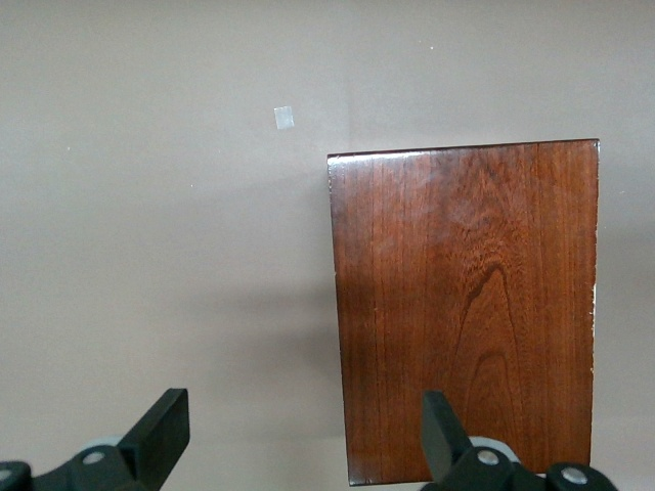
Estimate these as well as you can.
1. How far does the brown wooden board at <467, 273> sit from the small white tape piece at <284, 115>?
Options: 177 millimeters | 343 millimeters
343 millimeters
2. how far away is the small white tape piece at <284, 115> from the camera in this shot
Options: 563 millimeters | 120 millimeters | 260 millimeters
563 millimeters
